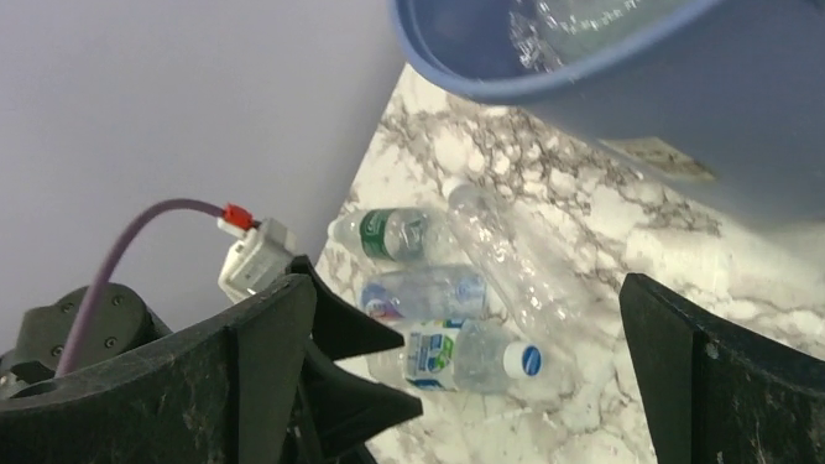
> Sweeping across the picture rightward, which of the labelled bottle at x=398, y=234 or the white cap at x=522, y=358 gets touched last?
The white cap
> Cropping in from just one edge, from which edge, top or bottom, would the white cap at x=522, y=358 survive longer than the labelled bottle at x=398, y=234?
Top
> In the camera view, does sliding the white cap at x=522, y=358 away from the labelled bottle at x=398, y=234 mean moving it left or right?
Right
